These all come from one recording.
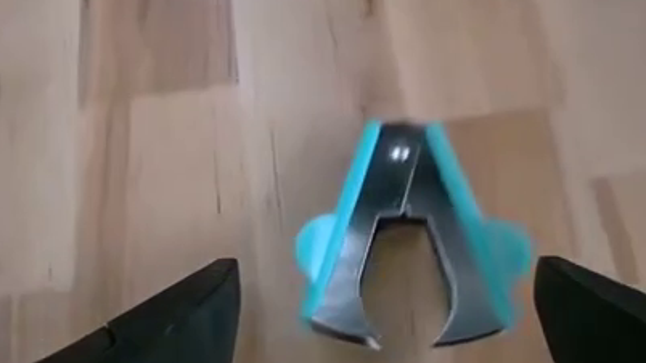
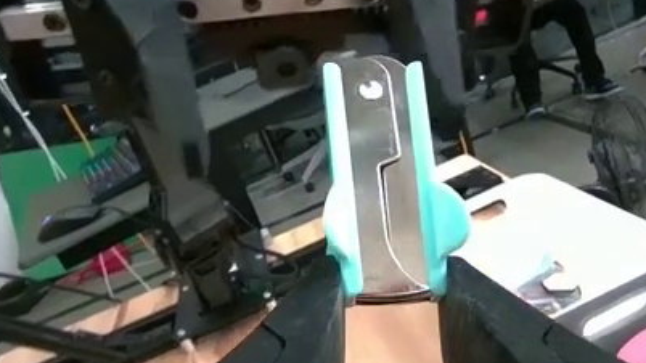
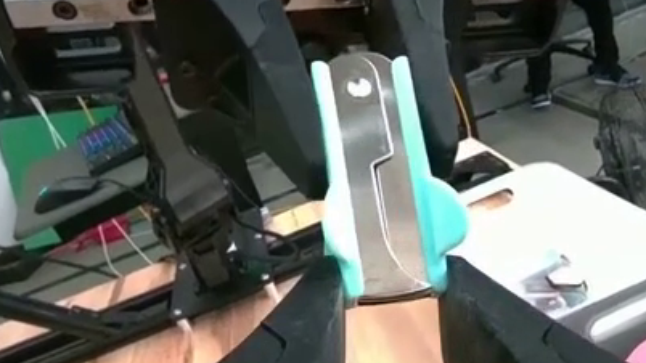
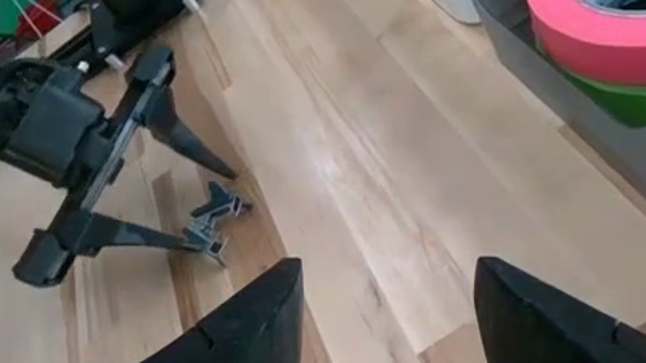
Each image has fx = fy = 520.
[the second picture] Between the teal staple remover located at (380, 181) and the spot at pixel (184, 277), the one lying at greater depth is the spot at pixel (184, 277).
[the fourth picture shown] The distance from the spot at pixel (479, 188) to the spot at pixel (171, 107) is 21.9 centimeters.
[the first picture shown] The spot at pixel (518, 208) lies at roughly 13.2 centimeters from the camera.
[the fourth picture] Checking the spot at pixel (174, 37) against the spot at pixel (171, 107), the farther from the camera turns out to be the spot at pixel (174, 37).
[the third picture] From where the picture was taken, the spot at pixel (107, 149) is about 113.6 centimeters away.
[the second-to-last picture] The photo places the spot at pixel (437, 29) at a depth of 12.9 centimeters.
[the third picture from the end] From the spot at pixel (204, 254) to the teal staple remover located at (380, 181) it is 52.4 centimeters.
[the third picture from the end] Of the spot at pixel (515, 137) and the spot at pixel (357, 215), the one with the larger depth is the spot at pixel (515, 137).
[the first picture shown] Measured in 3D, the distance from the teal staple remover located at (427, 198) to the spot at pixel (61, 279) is 9.1 centimeters.
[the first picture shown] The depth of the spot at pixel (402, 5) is 15.4 centimeters.
